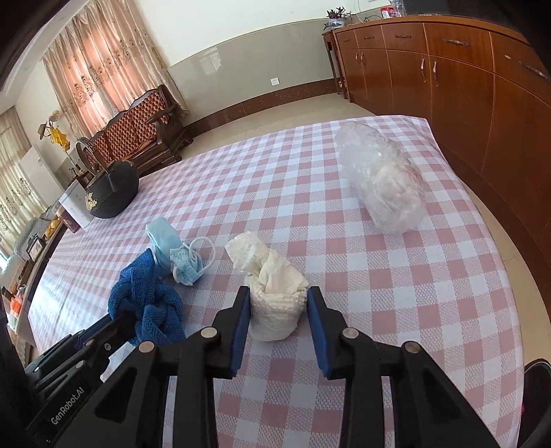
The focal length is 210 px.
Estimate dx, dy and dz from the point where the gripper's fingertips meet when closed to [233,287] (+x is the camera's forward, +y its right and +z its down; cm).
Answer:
(2.4, -3.4, 0.1)

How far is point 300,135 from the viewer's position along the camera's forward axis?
291mm

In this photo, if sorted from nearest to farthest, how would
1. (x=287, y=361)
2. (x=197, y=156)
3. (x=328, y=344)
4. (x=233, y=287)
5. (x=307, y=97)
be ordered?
(x=328, y=344) < (x=287, y=361) < (x=233, y=287) < (x=197, y=156) < (x=307, y=97)

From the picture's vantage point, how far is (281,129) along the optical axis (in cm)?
155.3

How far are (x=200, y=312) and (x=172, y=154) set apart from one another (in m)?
2.01

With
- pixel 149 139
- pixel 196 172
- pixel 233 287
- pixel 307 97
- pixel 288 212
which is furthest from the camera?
pixel 307 97

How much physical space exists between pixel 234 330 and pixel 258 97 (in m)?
2.52

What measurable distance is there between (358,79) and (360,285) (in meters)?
1.83

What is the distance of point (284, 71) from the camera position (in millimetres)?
1790

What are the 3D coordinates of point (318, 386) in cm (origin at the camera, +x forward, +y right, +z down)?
(9.2, 2.2, 8.1)

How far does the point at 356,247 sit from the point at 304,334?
0.229ft

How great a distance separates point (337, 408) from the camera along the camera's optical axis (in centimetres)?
8.0

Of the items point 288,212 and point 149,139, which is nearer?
point 288,212

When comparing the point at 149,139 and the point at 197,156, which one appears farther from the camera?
the point at 149,139

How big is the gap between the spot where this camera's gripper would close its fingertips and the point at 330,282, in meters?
0.03

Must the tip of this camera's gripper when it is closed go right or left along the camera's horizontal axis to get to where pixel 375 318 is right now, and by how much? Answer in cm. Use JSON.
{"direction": "right", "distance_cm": 5.5}

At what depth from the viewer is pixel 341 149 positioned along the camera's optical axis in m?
0.15

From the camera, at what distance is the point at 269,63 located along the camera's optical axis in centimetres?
171.2

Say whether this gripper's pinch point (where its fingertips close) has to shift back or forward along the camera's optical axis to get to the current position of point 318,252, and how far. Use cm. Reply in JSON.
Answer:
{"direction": "forward", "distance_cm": 2.1}

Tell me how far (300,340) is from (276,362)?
0.02 m

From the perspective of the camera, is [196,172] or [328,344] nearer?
[328,344]

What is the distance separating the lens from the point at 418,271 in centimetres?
11.4

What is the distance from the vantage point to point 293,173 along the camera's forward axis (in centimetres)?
22.7

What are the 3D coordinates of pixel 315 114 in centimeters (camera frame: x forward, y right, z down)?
(159.1, 32.3, -105.6)

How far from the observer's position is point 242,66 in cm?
170.7

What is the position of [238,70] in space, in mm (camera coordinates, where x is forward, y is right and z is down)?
(1742, -423, -1809)

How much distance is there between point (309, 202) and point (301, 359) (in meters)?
0.13
